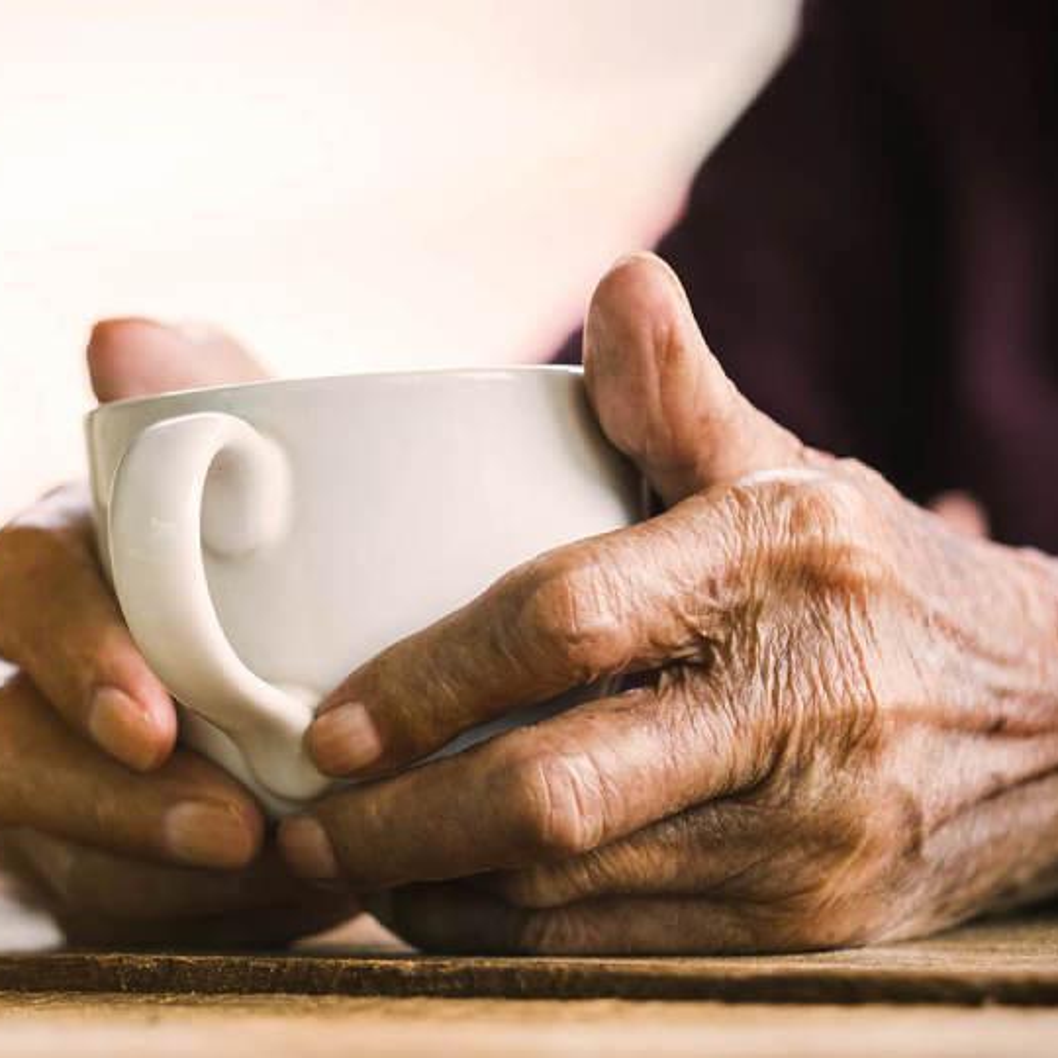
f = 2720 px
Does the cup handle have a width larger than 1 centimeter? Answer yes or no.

Yes.

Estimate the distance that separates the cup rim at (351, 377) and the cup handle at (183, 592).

About 4.7 centimeters.

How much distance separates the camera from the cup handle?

About 46.8 centimeters.

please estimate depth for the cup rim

About 47.2 centimeters.

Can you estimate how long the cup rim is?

About 8.6 centimeters.

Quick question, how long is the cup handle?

About 6.6 centimeters.

